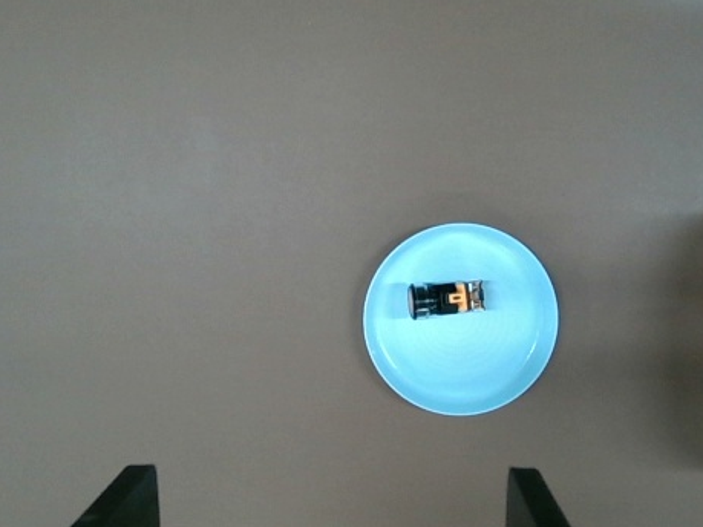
(1) How much farther forward along the tool axis is the blue plate seen at (403,363) than the fingertips? In cm, please. Return JSON.
Solution: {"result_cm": 42.0}
(2) The blue plate seen at (403,363), left or right of the fingertips, and how much? In cm, please. Return JSON. Use signs: + is right.
Solution: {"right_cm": 4.3}
